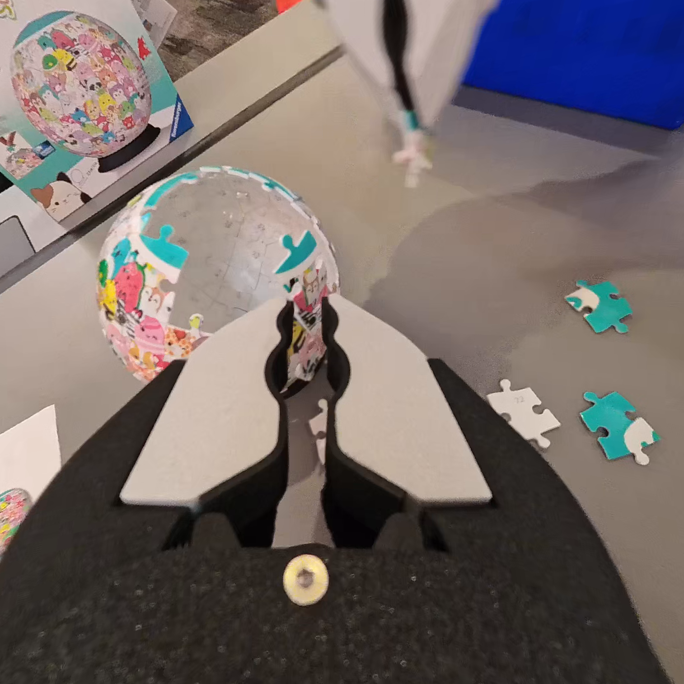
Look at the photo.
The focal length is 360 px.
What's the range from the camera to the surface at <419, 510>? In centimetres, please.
6.5 cm
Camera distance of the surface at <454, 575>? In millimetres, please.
52 mm
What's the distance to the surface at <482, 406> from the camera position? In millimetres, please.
85 mm
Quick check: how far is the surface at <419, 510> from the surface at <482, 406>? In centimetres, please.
3.1 cm
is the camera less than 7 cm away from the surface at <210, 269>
no
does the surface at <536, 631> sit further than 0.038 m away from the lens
yes
